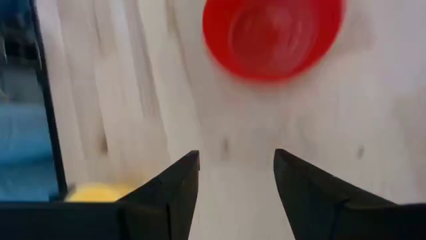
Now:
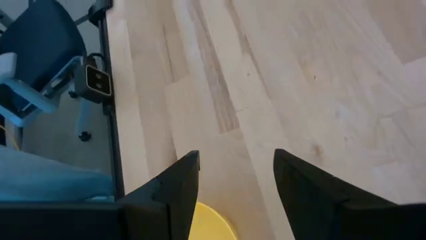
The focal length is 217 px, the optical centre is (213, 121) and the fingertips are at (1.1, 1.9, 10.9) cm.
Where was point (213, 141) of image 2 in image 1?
[138, 126]
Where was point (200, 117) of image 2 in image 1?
[127, 100]
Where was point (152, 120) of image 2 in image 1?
[83, 97]
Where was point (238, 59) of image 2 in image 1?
[164, 42]
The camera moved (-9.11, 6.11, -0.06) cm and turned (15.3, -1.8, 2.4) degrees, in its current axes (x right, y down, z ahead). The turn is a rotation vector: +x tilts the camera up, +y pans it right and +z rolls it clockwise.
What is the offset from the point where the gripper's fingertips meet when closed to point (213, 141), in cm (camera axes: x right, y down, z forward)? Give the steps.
Match in image 1: (138, 126)
Lens distortion: small
With the camera's turn undone = (138, 126) rotated by (-15.3, 1.8, -2.4) degrees = (144, 189)
Shift in x = 144 - 213 = -69 px
Pixels from centre = 144 - 213 = -69 px
Depth = (focal length × move right - pixels from centre × move ahead) / shift = (217 × (-9.11) - (-69) × (-0.06)) / (-69) = (-1976.87 - 4.14) / (-69) = -1981.01 / (-69) = 28.7 cm
Right of the camera = (x - centre x) × depth / focal length = (213 - 213) × 28.7 / 217 = 0.0 cm
Down from the camera = (y - centre y) × depth / focal length = (141 - 121) × 28.7 / 217 = 2.6 cm
From the fingertips = (right, down, depth) - fingertips = (0.0, 2.6, 28.7) - (1.1, 1.9, 10.9) = (-1.1, 0.7, 17.8) cm
Between the fingers? no
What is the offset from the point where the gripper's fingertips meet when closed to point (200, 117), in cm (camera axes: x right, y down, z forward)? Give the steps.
Match in image 1: (127, 100)
Lens distortion: small
With the camera's turn undone = (127, 100) rotated by (-15.3, 1.8, -2.4) degrees = (134, 162)
Shift in x = 134 - 200 = -66 px
Pixels from centre = 134 - 213 = -79 px
Depth = (focal length × move right - pixels from centre × move ahead) / shift = (217 × (-9.11) - (-79) × (-0.06)) / (-66) = (-1976.87 - 4.74) / (-66) = -1981.61 / (-66) = 30.0 cm
Right of the camera = (x - centre x) × depth / focal length = (200 - 213) × 30.0 / 217 = -1.8 cm
Down from the camera = (y - centre y) × depth / focal length = (117 - 121) × 30.0 / 217 = -0.6 cm
From the fingertips = (right, down, depth) - fingertips = (-1.8, -0.6, 30.0) - (1.1, 1.9, 10.9) = (-2.9, -2.5, 19.1) cm
Between the fingers? no
